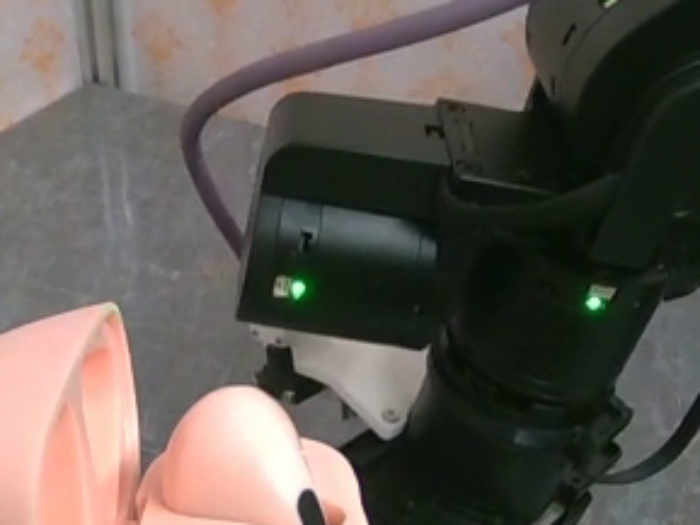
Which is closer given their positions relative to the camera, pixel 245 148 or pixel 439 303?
pixel 439 303

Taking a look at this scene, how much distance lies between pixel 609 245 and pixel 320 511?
18.1 cm

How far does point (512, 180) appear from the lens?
0.260 metres

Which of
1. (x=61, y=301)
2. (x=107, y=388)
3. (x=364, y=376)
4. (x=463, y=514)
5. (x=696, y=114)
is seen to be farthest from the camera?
(x=61, y=301)

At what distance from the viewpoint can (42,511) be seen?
0.183 feet

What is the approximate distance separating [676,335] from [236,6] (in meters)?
0.459

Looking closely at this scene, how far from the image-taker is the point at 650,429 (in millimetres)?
529

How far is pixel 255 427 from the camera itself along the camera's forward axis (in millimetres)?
82

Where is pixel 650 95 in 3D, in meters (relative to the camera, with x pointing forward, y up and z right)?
(0.230, 0.039, 0.069)

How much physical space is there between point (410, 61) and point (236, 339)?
1.048 feet

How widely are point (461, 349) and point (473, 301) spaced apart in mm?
18

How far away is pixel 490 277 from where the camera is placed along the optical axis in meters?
0.287

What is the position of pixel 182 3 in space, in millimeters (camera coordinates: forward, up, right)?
(847, 233, -151)

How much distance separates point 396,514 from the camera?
0.323m

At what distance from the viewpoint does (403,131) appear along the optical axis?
0.273m

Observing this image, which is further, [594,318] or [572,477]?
[572,477]

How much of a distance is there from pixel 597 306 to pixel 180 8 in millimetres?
665

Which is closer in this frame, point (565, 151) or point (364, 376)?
point (565, 151)

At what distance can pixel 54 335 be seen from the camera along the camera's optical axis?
73 millimetres

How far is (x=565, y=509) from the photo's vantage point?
347mm

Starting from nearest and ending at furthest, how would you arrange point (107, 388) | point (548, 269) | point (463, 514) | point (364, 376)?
point (107, 388) < point (548, 269) < point (463, 514) < point (364, 376)

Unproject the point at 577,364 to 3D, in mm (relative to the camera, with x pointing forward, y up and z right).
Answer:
(286, -30, 66)

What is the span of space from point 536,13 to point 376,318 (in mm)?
97
